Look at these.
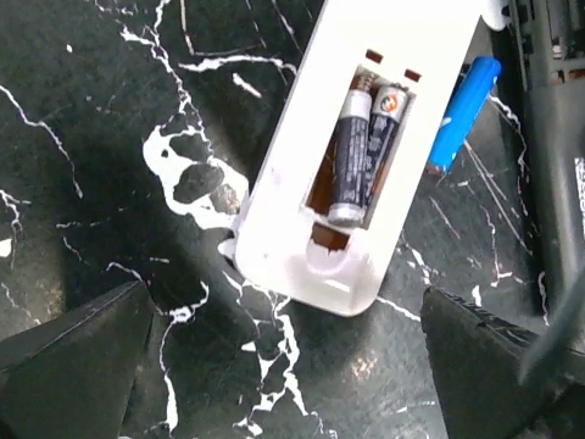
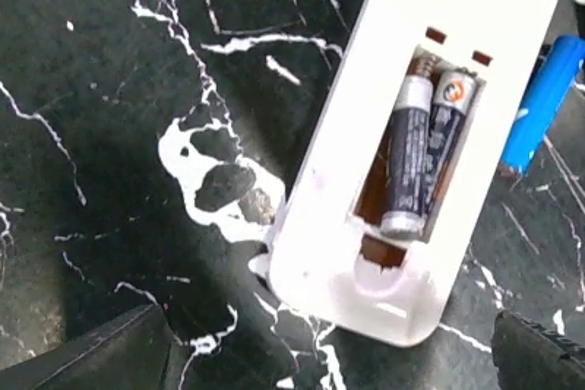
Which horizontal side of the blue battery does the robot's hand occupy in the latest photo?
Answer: Left.
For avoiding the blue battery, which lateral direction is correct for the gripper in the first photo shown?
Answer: Left.
